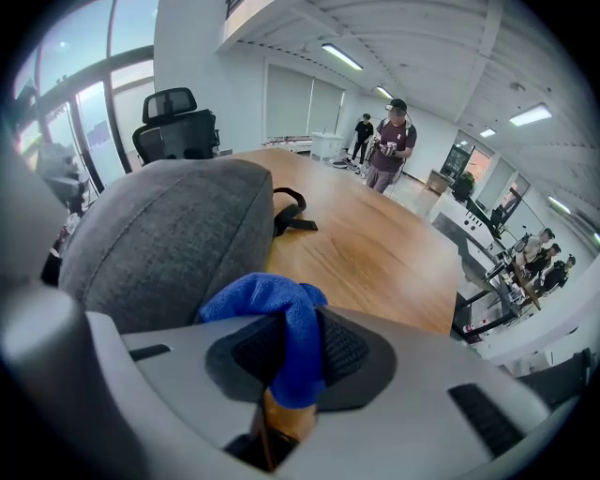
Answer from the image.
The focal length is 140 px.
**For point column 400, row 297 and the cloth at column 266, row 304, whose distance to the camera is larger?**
point column 400, row 297

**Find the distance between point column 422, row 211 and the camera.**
287.9cm

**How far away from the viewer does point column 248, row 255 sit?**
12.7cm

